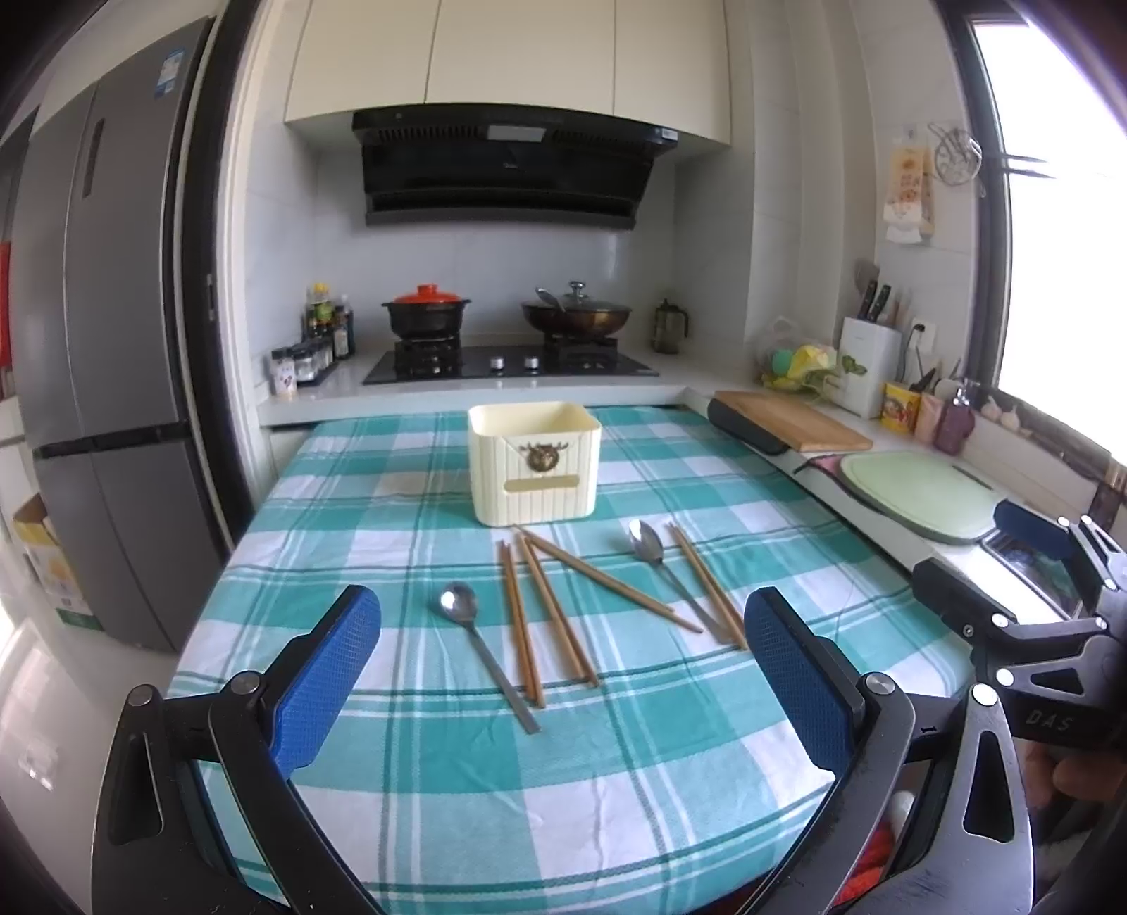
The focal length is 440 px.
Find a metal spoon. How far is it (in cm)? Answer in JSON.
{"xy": [456, 602], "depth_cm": 40.0}
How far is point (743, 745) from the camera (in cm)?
27.0
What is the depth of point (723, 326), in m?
1.22
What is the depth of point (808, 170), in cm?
90.6
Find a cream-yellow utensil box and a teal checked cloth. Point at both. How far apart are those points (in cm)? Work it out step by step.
Cream-yellow utensil box: pixel (534, 455), depth ≈ 52.4 cm
Teal checked cloth: pixel (663, 786), depth ≈ 24.3 cm
Difference in the image plane ≈ 26.4 cm
Depth difference = 52.4 − 24.3 = 28.1 cm
Distance = √(difference in the image plane² + depth difference²) = √(26.4² + 28.1²) = 38.6 cm
